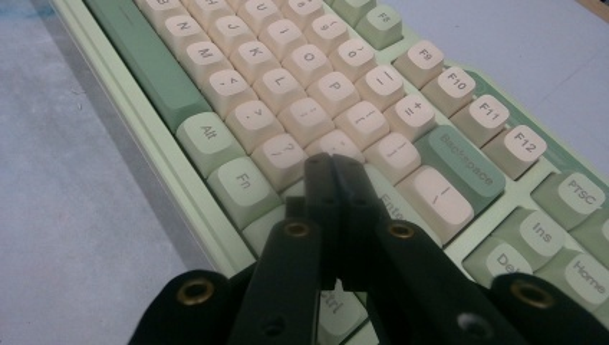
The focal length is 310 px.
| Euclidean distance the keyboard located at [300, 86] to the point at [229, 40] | 4 centimetres |
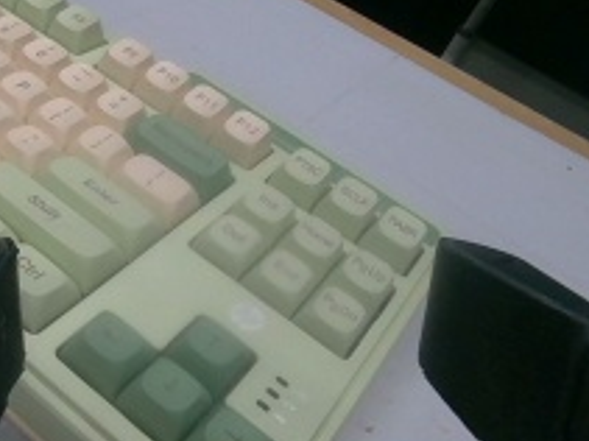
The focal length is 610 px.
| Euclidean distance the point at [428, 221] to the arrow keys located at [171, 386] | 13 centimetres |
